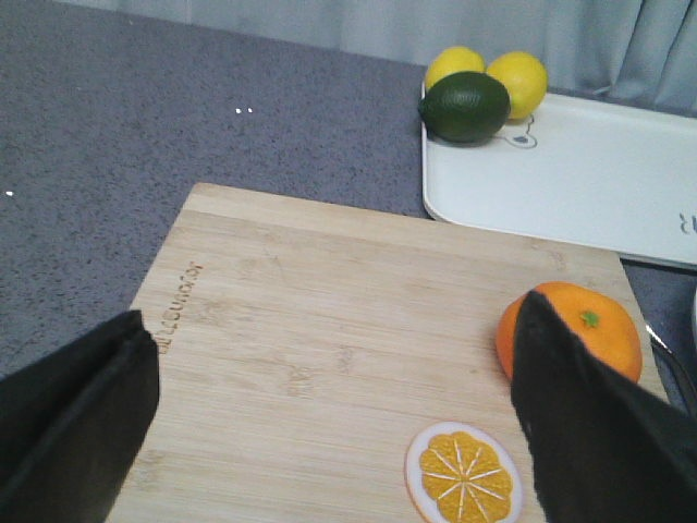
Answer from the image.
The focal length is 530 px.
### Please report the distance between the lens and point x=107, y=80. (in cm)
I'd say 53.2 cm.

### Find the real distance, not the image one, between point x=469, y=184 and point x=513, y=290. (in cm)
About 13.9 cm.

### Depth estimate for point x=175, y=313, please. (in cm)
Approximately 31.5 cm.

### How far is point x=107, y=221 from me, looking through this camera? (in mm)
386 mm, roughly.

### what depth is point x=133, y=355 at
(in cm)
Around 9.1 cm.

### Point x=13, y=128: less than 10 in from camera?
no

